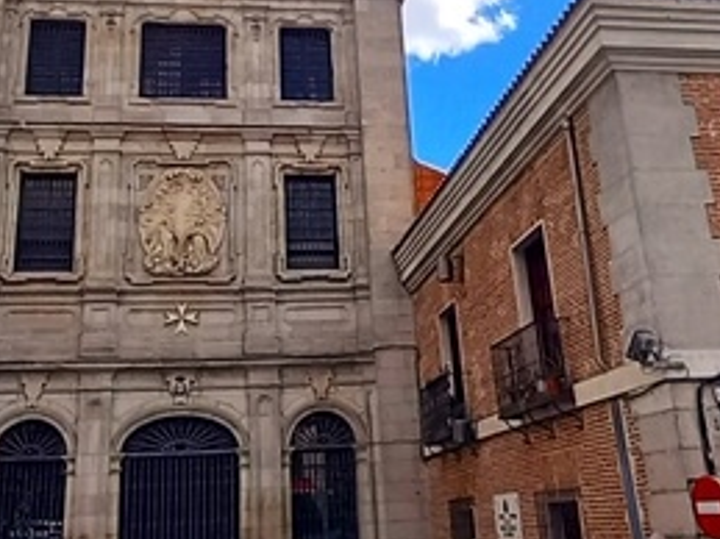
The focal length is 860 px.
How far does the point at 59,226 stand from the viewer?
1611 centimetres

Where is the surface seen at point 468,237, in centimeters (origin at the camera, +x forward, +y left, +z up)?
(1324, -164, 53)

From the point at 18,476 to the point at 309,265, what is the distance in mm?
6388

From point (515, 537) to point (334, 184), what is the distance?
27.1 feet

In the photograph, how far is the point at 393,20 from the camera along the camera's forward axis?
1822 cm

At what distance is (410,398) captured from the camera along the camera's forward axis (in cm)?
1573

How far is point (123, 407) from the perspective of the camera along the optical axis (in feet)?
49.8

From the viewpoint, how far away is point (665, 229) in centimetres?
835

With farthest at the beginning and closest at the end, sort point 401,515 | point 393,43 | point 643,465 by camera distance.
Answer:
point 393,43 → point 401,515 → point 643,465

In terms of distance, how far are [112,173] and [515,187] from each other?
8.51m

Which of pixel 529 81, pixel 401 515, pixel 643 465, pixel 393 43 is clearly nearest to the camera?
pixel 643 465

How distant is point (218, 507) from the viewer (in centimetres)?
1508

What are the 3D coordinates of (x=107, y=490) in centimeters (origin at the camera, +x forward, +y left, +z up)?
(1474, 436, -374)

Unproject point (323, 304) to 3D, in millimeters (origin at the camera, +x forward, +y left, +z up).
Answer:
(16267, 719, -615)

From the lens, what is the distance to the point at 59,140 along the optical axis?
53.6 ft

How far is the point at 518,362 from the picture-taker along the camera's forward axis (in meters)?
10.8

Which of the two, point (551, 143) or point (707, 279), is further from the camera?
point (551, 143)

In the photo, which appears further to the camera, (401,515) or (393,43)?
(393,43)

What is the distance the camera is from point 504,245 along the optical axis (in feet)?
38.1

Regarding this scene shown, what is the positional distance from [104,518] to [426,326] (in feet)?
21.0

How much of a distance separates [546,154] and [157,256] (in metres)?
8.38

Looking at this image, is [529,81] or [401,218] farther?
[401,218]

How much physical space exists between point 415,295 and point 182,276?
14.4 feet
